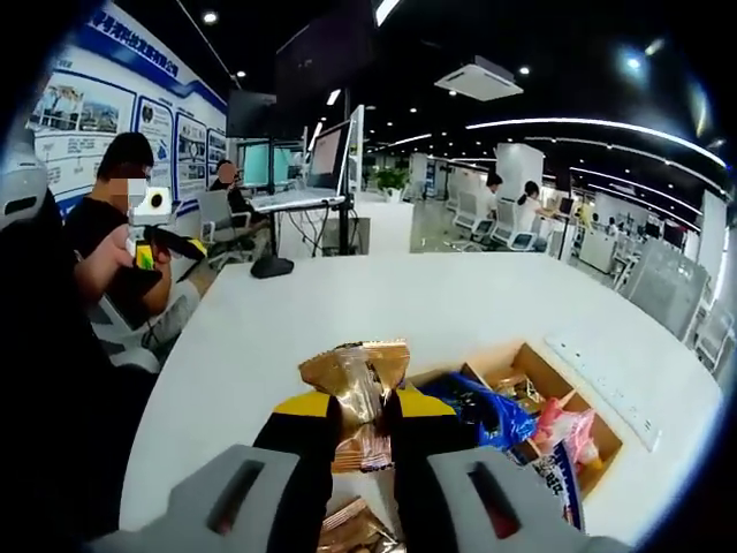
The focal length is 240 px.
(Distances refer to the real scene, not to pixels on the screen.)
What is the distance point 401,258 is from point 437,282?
163mm

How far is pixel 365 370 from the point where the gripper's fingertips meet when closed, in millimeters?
22

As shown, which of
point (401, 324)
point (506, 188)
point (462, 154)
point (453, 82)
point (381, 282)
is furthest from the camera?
point (462, 154)

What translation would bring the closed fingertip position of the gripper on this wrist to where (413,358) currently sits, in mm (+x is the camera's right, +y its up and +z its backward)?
(51, -44, -165)

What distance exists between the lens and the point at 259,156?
1.280 m

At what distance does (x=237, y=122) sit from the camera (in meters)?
1.104

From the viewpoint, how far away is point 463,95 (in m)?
2.859

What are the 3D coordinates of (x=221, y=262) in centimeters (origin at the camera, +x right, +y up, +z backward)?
(-170.3, 22.1, -252.7)

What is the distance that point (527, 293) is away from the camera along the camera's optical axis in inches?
18.81

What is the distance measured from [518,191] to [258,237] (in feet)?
17.015

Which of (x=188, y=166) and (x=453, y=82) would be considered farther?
(x=453, y=82)

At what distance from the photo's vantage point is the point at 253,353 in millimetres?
283

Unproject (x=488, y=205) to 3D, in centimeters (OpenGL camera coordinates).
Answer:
(169.8, 102.6, -289.0)

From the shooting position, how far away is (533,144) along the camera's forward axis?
396.6 cm

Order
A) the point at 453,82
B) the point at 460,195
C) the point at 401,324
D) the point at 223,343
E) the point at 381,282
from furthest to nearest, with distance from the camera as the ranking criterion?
the point at 460,195
the point at 453,82
the point at 381,282
the point at 401,324
the point at 223,343

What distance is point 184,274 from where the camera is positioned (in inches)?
85.42

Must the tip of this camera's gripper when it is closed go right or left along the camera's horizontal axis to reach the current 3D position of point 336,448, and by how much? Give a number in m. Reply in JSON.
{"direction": "left", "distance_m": 0.023}

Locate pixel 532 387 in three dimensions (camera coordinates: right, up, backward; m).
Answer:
(0.196, -0.125, -0.212)

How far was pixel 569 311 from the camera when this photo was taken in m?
0.395

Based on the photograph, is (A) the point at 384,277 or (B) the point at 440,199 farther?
(B) the point at 440,199

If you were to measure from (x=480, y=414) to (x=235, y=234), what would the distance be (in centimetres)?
286.5

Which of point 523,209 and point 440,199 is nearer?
point 523,209

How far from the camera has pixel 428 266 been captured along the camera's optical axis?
59.9cm

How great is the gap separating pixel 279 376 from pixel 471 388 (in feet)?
0.671

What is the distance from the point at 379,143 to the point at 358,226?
3993 mm

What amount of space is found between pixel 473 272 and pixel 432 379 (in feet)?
1.449

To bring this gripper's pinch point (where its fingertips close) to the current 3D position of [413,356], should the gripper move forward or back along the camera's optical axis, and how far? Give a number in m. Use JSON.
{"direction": "forward", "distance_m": 0.168}
